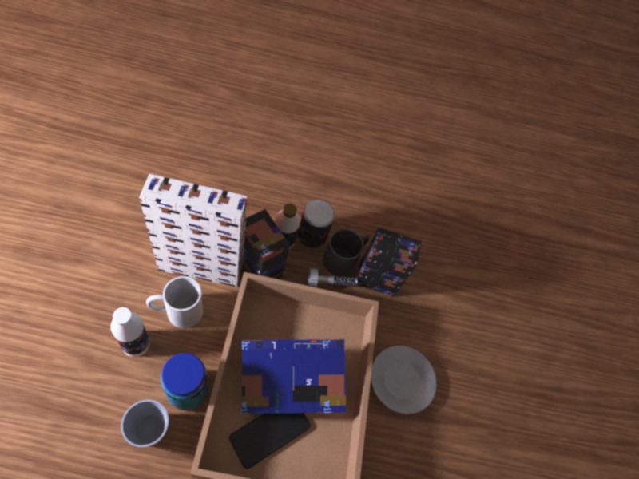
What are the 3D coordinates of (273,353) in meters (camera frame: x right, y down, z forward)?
(-0.091, 0.226, 0.991)

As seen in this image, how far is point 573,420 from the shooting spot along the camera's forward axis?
1111mm

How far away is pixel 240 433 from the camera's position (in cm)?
97.3

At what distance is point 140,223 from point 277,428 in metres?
0.564

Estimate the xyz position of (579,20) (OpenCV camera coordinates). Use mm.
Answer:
(986, -832, 1891)

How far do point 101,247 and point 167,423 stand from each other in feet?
1.462

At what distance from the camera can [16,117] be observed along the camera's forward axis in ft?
4.126

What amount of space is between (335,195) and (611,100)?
3.539 ft

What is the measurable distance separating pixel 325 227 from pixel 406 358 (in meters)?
0.343

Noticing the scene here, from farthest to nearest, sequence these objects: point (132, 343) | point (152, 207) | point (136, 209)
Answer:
point (136, 209), point (132, 343), point (152, 207)

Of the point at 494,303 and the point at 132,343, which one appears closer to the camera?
the point at 132,343

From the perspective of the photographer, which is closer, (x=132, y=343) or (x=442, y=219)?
(x=132, y=343)

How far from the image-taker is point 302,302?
113.4 centimetres

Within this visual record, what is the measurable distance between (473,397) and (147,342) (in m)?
0.707

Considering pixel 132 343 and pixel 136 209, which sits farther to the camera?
pixel 136 209

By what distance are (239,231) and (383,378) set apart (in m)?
0.458

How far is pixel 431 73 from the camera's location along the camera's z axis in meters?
1.603

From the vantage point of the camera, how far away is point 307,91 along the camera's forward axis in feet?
4.829

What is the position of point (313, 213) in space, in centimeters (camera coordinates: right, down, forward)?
(-1.4, -5.9, 113.3)

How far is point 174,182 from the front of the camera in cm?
89.7

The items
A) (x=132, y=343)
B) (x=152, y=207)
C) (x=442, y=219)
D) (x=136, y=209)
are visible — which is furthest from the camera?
(x=442, y=219)

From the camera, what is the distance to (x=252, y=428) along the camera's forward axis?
981mm

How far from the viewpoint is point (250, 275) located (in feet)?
3.512
